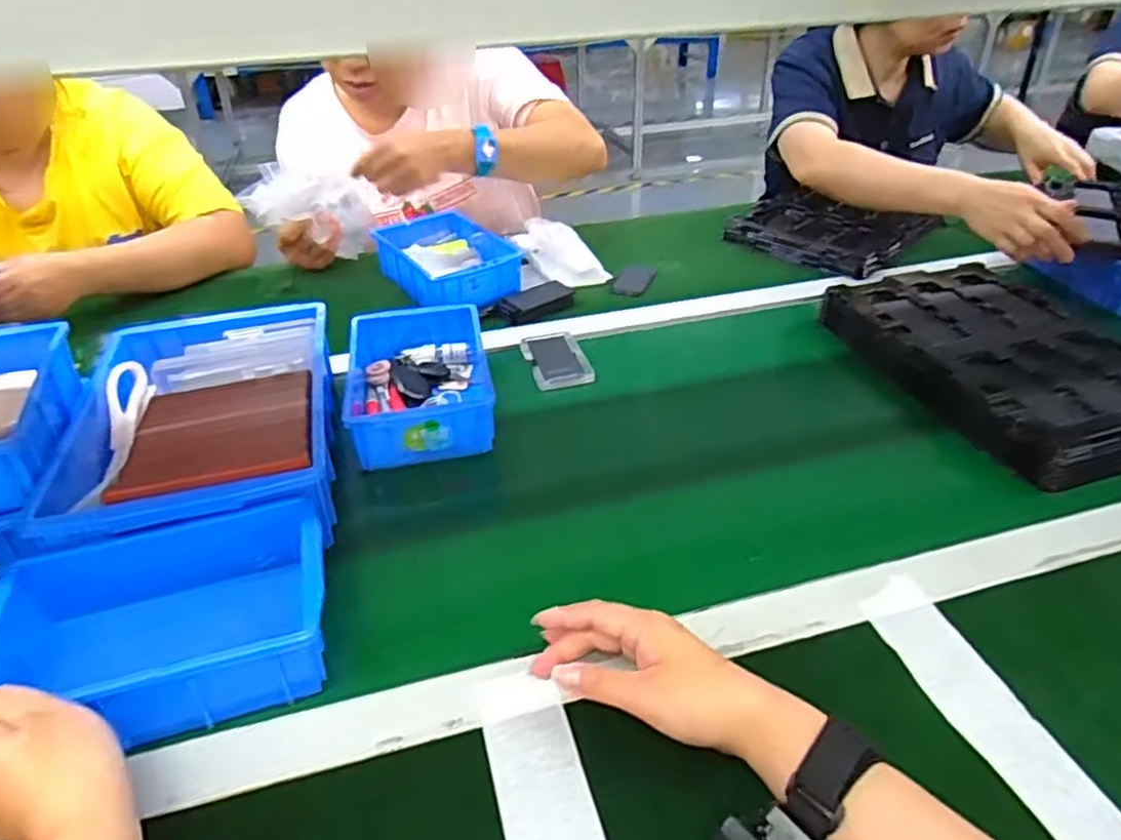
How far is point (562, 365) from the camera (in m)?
0.80
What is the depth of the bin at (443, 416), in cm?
72.5
